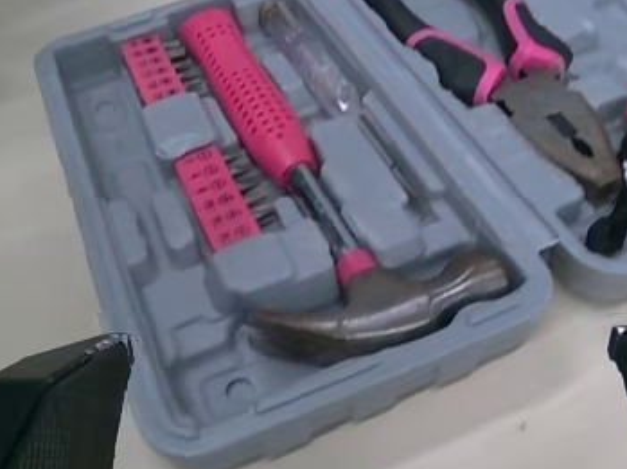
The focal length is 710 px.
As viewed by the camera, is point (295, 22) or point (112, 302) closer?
point (112, 302)

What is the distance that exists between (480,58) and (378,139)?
5.1 cm

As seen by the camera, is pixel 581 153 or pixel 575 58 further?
pixel 575 58

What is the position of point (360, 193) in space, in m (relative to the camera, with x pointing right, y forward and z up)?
(0.016, 0.233, 0.013)

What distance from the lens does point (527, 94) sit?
0.26m

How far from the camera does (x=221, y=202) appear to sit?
23.5cm

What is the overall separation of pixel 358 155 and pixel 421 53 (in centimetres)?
6.0

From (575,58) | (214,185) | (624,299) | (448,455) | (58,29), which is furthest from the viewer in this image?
(58,29)

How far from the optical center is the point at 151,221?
0.782 feet

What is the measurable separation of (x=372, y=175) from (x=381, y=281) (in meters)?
0.05

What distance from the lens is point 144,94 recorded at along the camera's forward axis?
27.6 centimetres

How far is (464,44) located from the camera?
27.3 centimetres

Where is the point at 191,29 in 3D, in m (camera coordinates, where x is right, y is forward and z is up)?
(-0.051, 0.300, 0.085)

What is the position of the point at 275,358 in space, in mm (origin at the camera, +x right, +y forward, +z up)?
(-11, 201, -36)

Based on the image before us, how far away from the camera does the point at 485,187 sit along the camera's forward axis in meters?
0.22

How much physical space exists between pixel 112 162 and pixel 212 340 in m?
0.09

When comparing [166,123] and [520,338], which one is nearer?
[520,338]

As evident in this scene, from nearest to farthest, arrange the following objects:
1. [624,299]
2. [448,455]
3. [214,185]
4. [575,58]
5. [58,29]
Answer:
[448,455] → [624,299] → [214,185] → [575,58] → [58,29]

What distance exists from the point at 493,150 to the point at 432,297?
0.206 feet

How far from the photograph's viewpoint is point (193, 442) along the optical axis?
6.91 inches

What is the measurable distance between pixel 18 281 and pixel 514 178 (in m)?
0.17

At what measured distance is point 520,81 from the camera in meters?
0.26

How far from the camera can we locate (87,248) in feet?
0.75
